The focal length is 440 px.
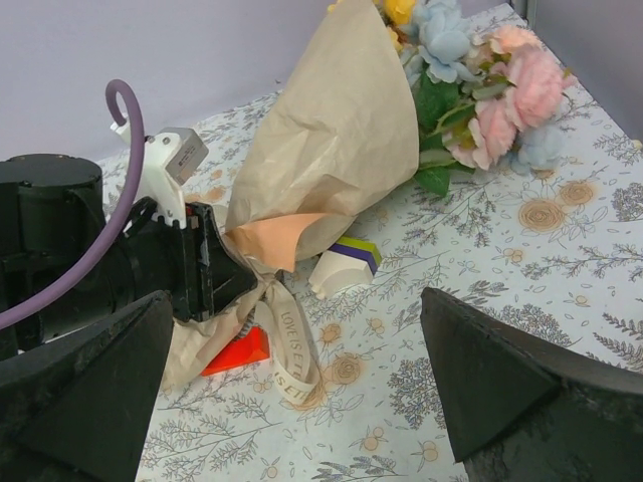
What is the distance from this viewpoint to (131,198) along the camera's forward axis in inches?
10.25

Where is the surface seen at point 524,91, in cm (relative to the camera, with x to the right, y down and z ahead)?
(17.2, -12.7, 37.8)

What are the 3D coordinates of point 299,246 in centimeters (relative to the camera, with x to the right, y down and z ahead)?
(-2.0, 0.5, 38.6)

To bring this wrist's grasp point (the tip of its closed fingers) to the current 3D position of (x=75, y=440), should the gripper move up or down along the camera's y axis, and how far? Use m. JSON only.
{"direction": "down", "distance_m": 0.019}

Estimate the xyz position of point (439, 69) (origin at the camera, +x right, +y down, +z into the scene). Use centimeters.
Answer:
(10.6, -15.5, 39.8)

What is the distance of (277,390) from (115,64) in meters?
0.526

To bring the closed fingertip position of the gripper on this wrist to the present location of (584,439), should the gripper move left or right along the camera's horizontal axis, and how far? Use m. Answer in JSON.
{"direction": "right", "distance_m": 0.048}

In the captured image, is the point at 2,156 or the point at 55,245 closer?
the point at 55,245

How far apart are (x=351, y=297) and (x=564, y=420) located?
1.217 feet

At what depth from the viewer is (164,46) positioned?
61.4 cm

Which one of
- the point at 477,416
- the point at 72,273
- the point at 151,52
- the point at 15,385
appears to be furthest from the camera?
the point at 151,52

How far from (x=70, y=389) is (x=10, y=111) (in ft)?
2.487

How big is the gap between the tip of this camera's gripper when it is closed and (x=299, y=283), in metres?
0.320

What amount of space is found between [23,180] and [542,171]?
454 millimetres

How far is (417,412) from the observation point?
364mm

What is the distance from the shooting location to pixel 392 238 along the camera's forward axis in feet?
1.526

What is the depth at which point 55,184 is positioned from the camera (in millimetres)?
242

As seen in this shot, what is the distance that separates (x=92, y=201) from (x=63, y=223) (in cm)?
2.1

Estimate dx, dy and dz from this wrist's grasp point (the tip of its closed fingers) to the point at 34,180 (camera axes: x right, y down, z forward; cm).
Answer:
(-15.5, -5.5, 9.0)

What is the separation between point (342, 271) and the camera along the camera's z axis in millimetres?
428

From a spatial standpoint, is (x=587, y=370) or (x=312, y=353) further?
(x=312, y=353)

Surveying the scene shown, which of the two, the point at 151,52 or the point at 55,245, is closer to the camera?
the point at 55,245

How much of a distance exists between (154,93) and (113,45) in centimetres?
8.9

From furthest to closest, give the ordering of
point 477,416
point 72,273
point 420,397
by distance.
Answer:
point 420,397 → point 72,273 → point 477,416

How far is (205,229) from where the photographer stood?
1.139 feet

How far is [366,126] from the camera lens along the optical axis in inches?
14.76

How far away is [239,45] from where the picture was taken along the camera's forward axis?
2.074 ft
